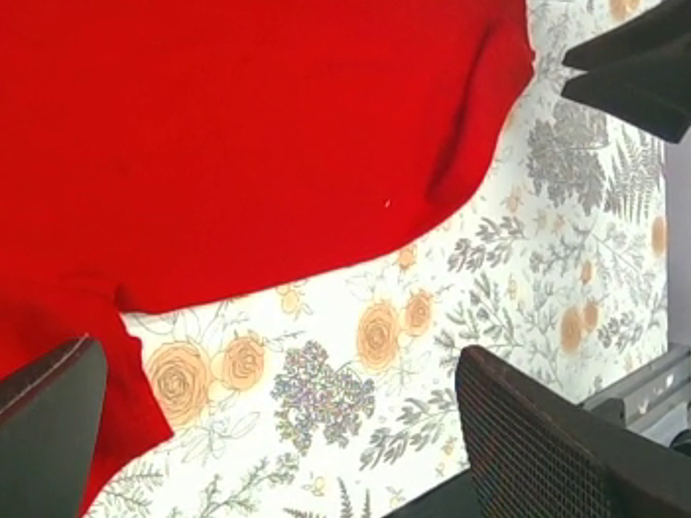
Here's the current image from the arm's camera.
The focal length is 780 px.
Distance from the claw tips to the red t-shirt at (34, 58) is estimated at 0.19 m.
